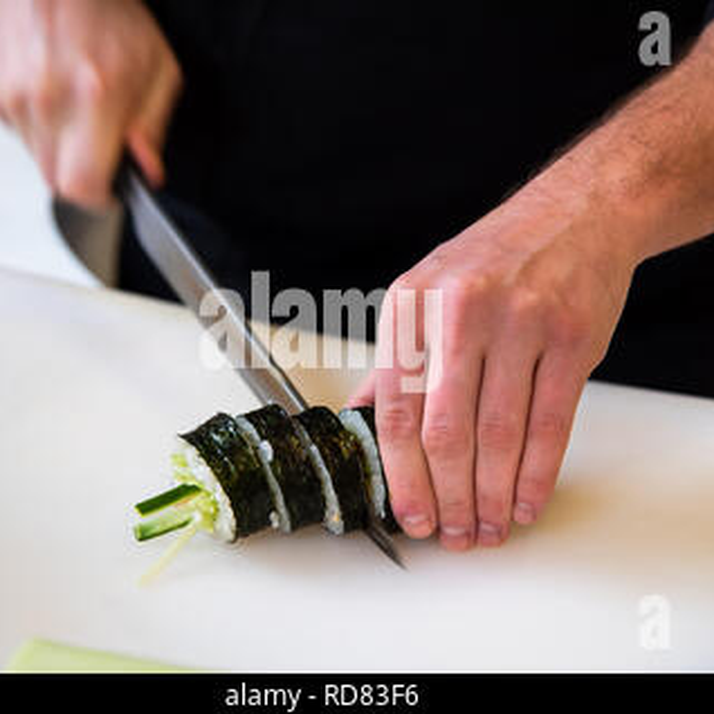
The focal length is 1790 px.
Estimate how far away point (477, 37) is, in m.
0.795
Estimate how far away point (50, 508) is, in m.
0.656
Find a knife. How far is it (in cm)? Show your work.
Position in the image: (227, 310)
Endpoints: (120, 171), (403, 566)
Size in the image = √((403 - 120)² + (566 - 171)²) = 486 px
Real size ≈ 20.5 cm
Distance from the camera = focal length × real size / size in the image = 1790 × 20.5 / 486 = 75.5 cm
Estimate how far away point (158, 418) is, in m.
0.712
